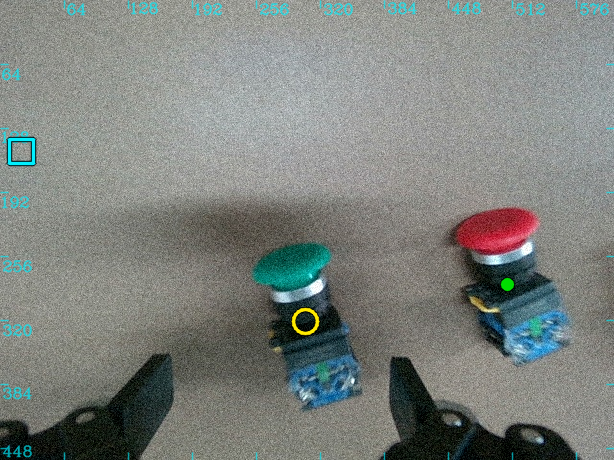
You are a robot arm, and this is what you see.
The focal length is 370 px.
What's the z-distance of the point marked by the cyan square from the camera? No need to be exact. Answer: 180 millimeters
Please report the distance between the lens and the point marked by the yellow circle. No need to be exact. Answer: 181 millimeters
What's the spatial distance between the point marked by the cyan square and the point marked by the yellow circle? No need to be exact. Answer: 162 millimeters
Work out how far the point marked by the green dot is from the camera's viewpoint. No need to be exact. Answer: 190 millimeters
